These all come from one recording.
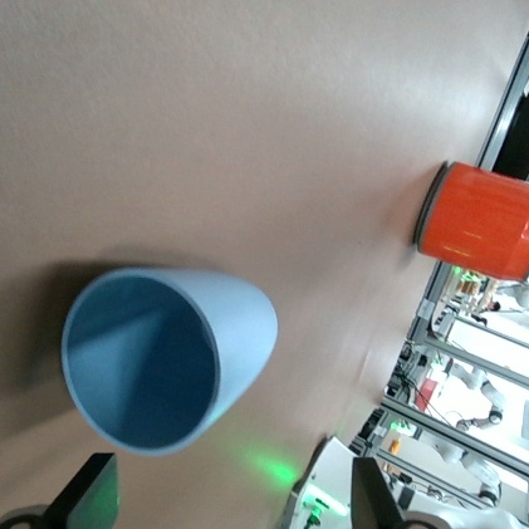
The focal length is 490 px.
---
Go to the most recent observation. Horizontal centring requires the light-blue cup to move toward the right.
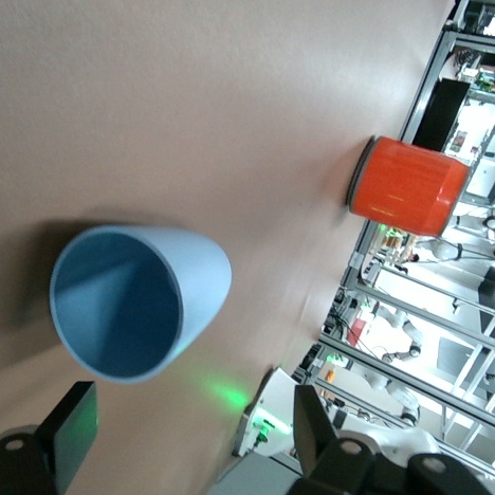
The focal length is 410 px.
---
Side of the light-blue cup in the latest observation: left.
